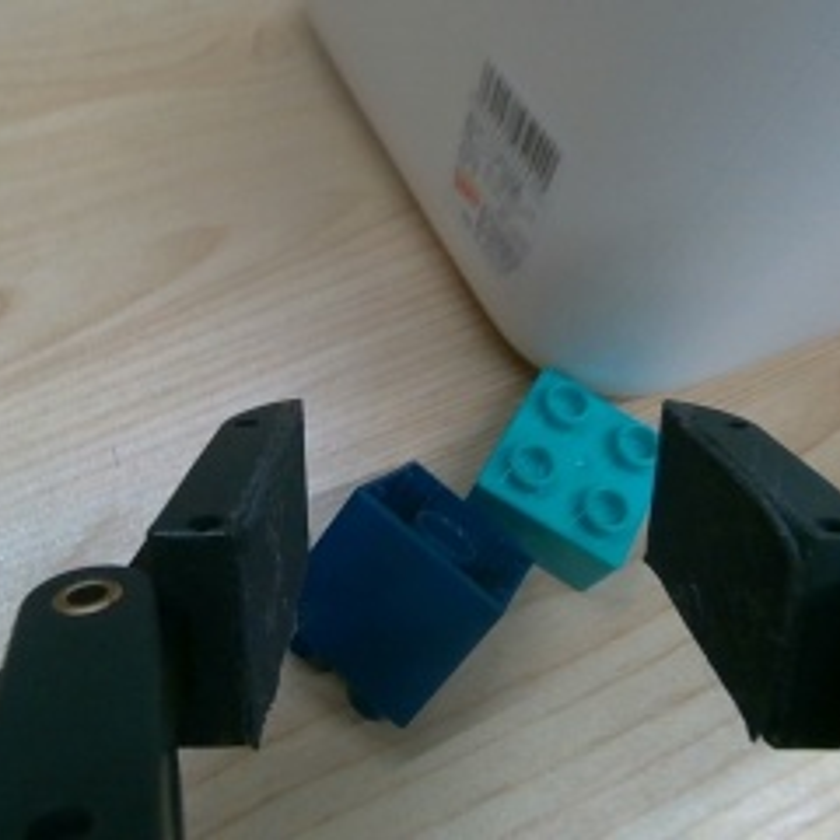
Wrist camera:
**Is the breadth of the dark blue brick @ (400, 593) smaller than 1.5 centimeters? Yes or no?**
no

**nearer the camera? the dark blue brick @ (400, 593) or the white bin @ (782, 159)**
The white bin is in front.

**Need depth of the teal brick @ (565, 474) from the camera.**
The teal brick @ (565, 474) sits about 14.8 centimeters away.

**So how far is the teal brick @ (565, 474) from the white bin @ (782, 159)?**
Roughly 6.9 centimeters.

